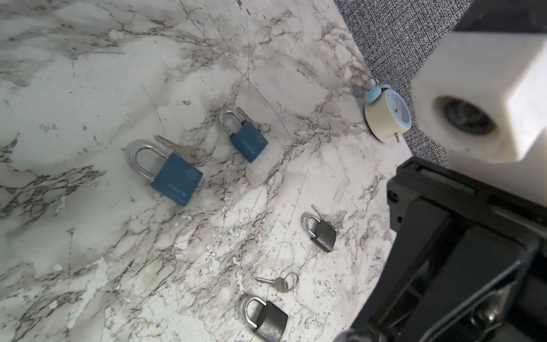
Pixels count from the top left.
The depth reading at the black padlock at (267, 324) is 26.7 centimeters.
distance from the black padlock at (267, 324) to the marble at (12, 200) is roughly 22.1 centimeters
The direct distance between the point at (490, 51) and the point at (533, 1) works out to 1.7 centimeters.
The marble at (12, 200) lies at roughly 21.1 centimeters from the camera.
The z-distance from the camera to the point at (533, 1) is 7.6 centimeters.
